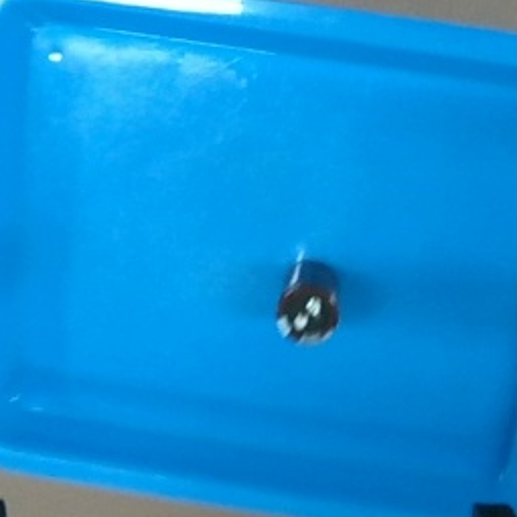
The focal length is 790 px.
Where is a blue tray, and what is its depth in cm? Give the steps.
Pixel: (167, 144)
Edge pixels: (248, 508), (319, 8)
Apparent size = √((319 − 248)² + (508 − 8)²) = 505 px
Actual size ≈ 26.2 cm
Depth = focal length × actual size ÷ apparent size = 790 × 26.2 ÷ 505 = 41.0 cm
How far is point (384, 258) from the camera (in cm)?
41.6
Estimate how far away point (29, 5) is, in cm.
37.4
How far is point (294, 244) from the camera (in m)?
0.417
